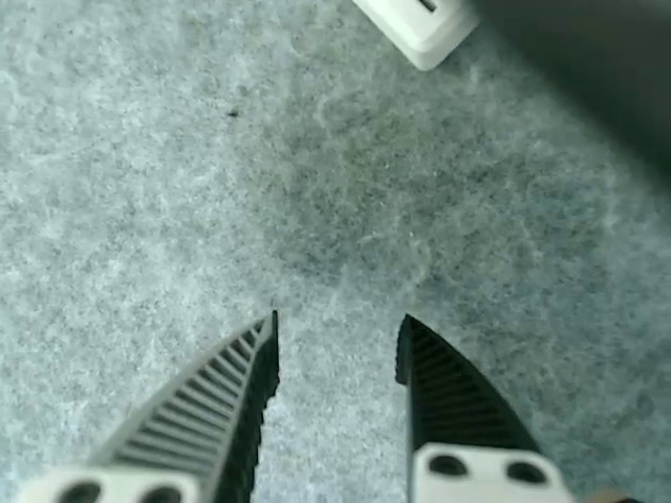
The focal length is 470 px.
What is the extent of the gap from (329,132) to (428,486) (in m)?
0.098

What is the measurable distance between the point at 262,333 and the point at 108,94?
0.093 meters

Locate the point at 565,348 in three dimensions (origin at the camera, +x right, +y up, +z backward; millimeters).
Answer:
(65, -27, -134)

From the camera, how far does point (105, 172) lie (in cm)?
15.4

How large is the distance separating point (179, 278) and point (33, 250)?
55 mm

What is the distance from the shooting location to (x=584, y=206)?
0.418 feet

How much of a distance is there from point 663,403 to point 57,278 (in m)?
0.191

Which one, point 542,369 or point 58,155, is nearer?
point 542,369

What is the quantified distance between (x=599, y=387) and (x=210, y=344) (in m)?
0.117

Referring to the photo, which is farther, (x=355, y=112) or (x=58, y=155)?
(x=58, y=155)

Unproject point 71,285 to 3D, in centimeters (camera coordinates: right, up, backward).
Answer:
(-8.9, -1.1, -16.2)

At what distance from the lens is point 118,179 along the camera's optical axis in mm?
153

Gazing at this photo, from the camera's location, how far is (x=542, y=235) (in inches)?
5.15

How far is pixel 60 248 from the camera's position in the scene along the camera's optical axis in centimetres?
16.1

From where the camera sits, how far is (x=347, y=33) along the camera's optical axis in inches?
5.24

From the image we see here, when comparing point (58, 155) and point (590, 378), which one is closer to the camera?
point (590, 378)

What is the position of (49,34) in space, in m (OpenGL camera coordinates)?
(-0.090, 0.069, -0.151)

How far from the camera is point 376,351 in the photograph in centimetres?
14.4

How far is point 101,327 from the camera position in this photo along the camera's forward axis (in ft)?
0.533

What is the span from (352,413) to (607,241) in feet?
0.290

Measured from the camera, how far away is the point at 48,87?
0.503 ft
